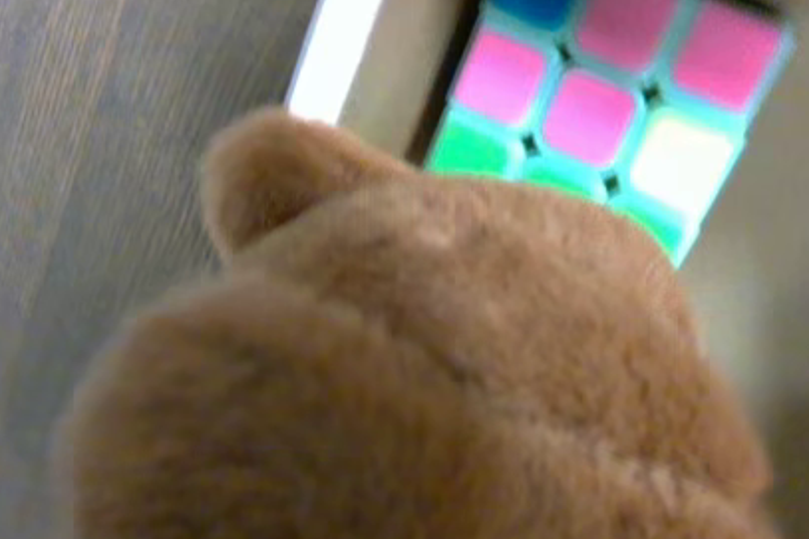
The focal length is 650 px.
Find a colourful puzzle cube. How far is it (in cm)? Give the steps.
Position in the image: (621, 66)
Edge pixels: (472, 42), (743, 144)
Span in pixels = sqrt((743 - 472)^2 + (144 - 42)^2) = 290 px
Physical span: about 5.8 cm
Depth = focal length * physical span / span in pixels = 650 * 5.8 / 290 = 13.0 cm
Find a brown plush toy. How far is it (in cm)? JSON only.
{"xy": [412, 450], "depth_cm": 6.8}
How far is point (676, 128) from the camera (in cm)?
12.7
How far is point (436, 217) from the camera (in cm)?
8.3
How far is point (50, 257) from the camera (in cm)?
25.2
